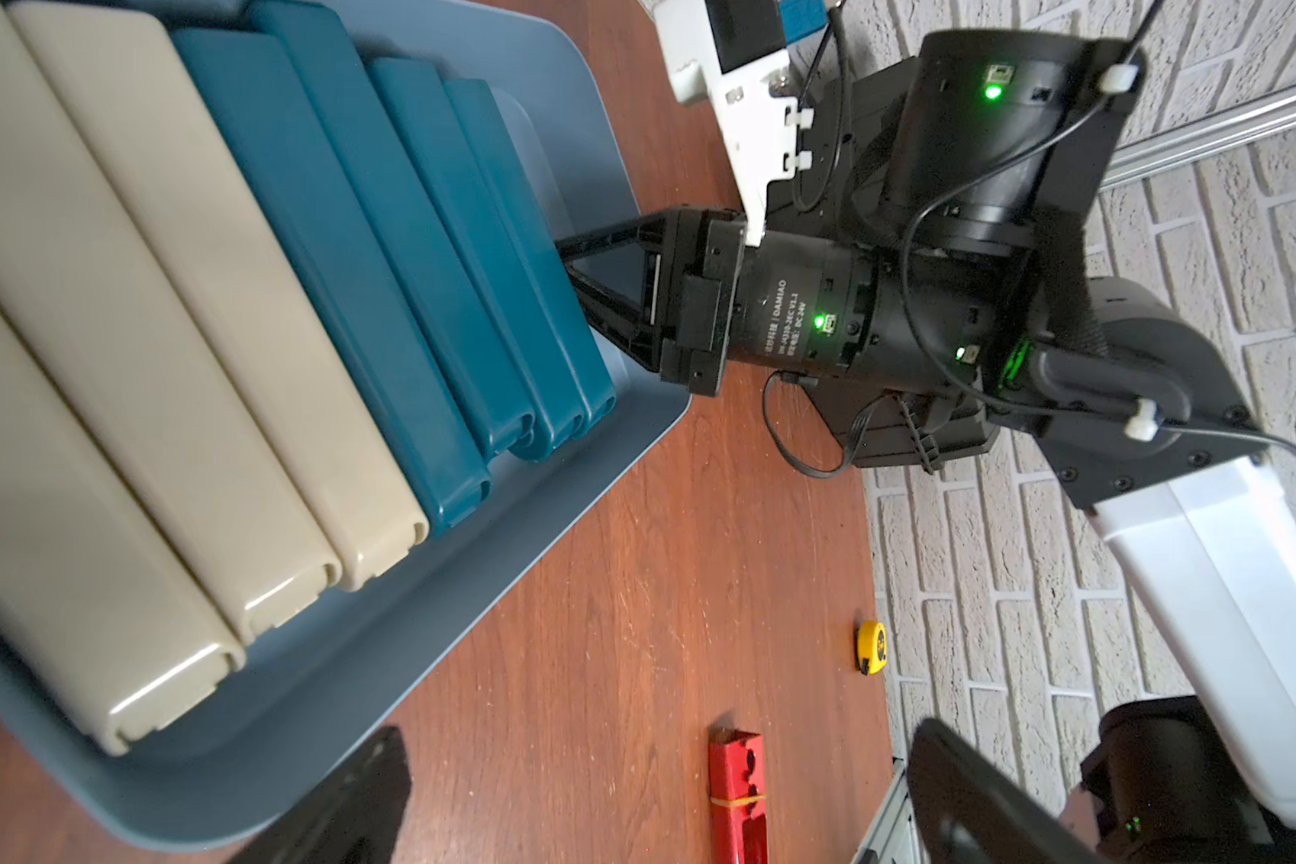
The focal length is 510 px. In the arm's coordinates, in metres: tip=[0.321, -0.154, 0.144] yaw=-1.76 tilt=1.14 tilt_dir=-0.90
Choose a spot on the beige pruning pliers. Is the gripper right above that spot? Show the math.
Beige pruning pliers: at (182, 371)
Going straight down, the gripper lands at: (404, 694)
Error right in the picture ≈ -0.062 m
Error up in the picture ≈ 0.073 m
Picture right, in the arm's axes = (cos(yaw), sin(yaw)) = (cos(-1.76), sin(-1.76)) = (-0.188, -0.982)
Picture up, in the arm's axes = (-sin(yaw), cos(yaw)) = (0.982, -0.188)
Move = error right × picture right + error up × picture up = -0.062 × (-0.188, -0.982) + 0.073 × (0.982, -0.188) = (0.083, 0.047) m
Target = tip + move = (0.321, -0.154) + (0.083, 0.047) = (0.404, -0.107) m
Distance to move = √(0.083² + 0.047²) = 0.095 m
Lined up (within 0.02 m)? 0.095 ≥ 0.02, so no
